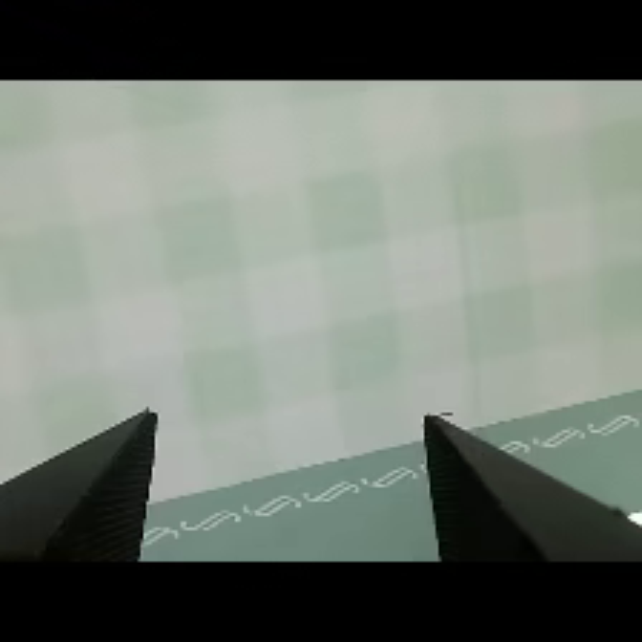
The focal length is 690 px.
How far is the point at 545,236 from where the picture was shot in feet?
1.248

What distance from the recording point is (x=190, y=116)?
1.121ft

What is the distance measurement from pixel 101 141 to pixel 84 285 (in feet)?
0.235

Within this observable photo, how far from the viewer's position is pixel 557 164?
0.374 metres

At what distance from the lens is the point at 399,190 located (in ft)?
1.193

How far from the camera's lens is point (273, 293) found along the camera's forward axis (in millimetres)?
364

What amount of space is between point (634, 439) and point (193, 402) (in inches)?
10.32

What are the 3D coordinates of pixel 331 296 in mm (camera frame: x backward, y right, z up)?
(-369, 17, 19)

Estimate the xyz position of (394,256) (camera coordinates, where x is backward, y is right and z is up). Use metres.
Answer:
(-0.370, 0.051, 0.041)

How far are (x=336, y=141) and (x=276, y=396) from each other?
138mm

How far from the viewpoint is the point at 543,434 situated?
0.402 m

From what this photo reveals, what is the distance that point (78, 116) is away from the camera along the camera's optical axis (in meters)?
0.335

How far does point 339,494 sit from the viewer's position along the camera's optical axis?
15.35 inches

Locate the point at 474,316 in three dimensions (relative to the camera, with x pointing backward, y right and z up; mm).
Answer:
(-383, 97, 9)

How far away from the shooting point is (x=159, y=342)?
36.0 centimetres

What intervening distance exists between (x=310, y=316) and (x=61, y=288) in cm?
12.9

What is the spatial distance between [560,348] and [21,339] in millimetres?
294

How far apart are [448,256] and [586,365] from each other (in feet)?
0.351
